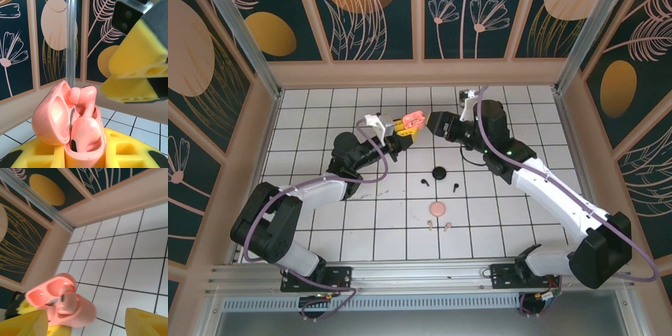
Prompt: How far must the jaws travel forward to reach the level of the case near 76,309, in millimetres? Roughly is fine.
Response: about 24 millimetres

Prompt: Could you tell me how far to the left or right the case near 76,309 is from the fingers, in millimetres? Roughly is fine.
Response: 8 millimetres left

